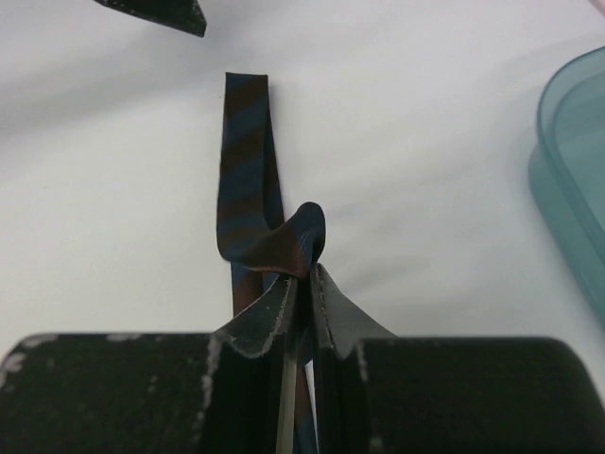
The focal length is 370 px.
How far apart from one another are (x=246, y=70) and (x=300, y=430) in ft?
1.06

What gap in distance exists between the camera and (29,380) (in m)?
0.03

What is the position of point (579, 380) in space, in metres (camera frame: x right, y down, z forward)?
(0.024, 0.013, 0.032)

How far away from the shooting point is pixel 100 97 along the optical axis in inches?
14.35

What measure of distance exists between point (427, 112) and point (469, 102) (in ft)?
0.14

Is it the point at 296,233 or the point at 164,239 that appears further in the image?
the point at 164,239

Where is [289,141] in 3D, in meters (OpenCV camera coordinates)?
(-0.015, -0.080, 0.334)

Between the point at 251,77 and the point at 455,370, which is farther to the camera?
the point at 251,77

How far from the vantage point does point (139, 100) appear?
36.1 cm

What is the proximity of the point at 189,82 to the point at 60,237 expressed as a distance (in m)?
0.19

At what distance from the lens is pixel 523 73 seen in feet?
1.16

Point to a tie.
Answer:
(246, 170)

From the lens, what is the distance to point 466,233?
0.962 ft

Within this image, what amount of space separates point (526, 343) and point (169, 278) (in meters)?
0.29

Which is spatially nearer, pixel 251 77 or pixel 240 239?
pixel 240 239

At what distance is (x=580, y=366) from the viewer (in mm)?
34

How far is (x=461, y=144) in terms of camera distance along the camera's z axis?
12.77 inches

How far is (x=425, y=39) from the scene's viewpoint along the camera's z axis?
373mm
